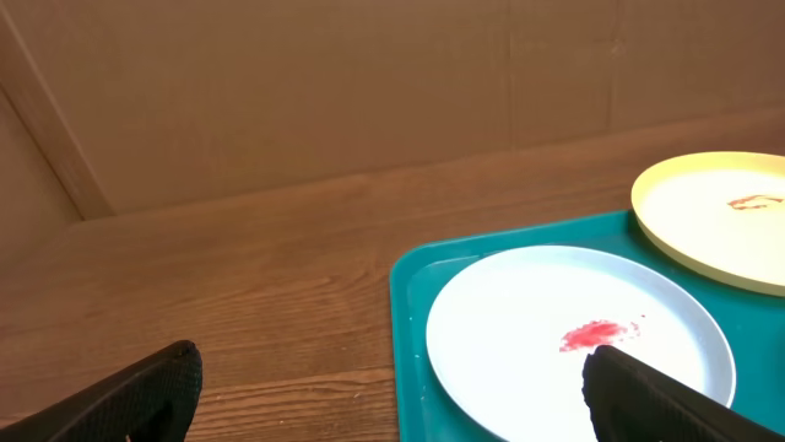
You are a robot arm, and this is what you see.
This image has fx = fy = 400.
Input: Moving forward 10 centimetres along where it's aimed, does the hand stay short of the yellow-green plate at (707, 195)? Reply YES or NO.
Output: YES
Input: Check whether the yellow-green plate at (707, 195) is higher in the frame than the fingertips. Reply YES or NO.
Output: YES
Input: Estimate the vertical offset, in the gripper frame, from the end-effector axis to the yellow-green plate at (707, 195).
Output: down by 7.0 centimetres
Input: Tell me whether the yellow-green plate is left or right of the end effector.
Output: right
